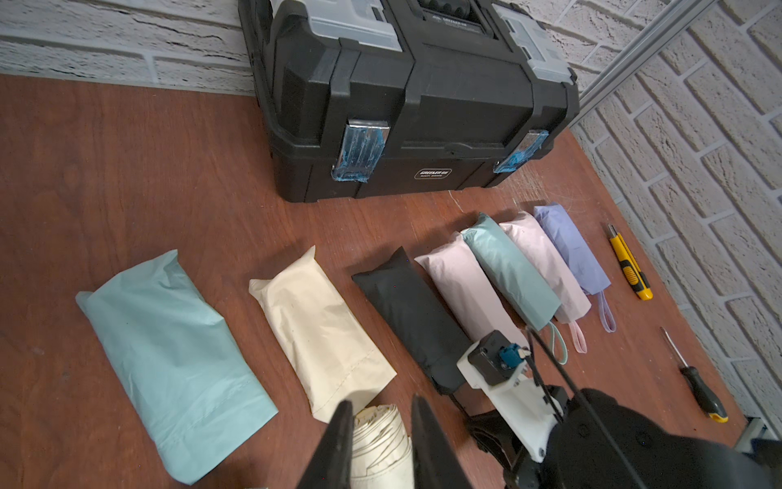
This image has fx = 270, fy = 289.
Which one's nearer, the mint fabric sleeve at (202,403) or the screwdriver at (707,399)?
The mint fabric sleeve, I think.
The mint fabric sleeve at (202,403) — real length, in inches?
Best guess, 6.7 in.
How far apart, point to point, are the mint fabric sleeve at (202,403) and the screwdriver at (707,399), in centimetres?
Straight line: 79.0 cm.
